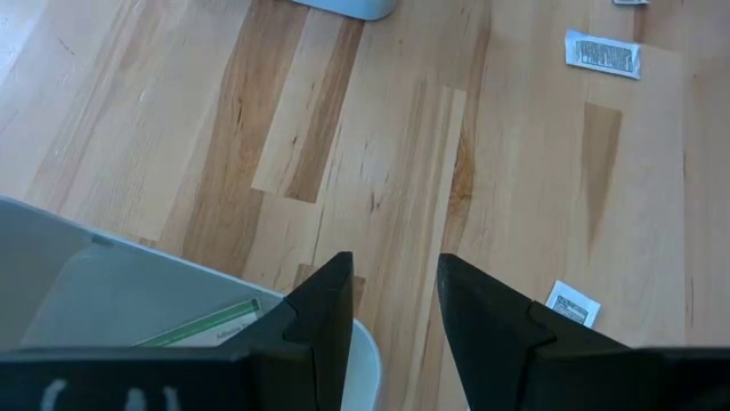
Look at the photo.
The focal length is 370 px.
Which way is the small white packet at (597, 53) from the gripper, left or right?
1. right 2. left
1.
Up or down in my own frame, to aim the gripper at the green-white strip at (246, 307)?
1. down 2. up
1.
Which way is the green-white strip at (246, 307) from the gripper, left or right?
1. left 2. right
1.
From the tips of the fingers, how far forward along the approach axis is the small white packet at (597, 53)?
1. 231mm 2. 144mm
1.
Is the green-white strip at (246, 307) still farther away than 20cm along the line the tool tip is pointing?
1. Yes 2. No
2.
